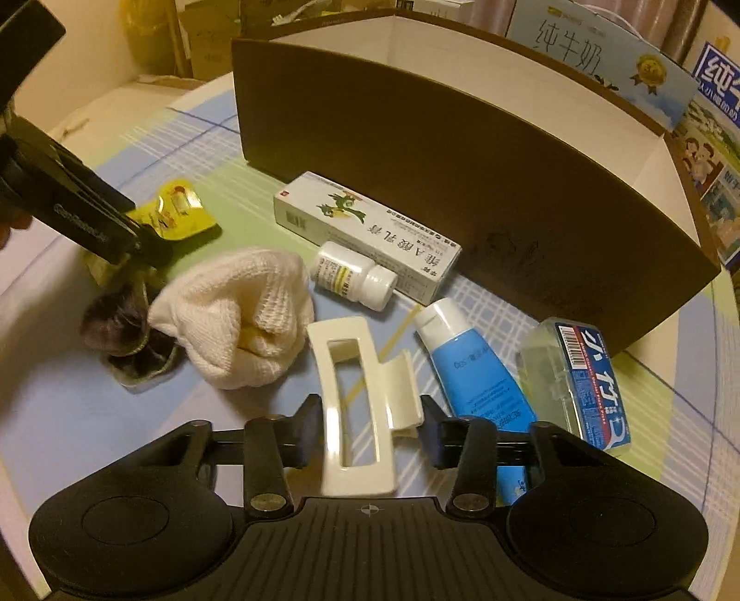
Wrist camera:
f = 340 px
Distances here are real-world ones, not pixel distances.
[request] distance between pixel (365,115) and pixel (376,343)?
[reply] around 13.5 cm
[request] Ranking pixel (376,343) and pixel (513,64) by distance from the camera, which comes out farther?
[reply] pixel (513,64)
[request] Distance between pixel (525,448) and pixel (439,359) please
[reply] around 9.7 cm
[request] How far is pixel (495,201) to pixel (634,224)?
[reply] around 7.9 cm
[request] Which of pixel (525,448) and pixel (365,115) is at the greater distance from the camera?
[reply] pixel (365,115)
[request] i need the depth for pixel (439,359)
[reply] around 17.9 cm
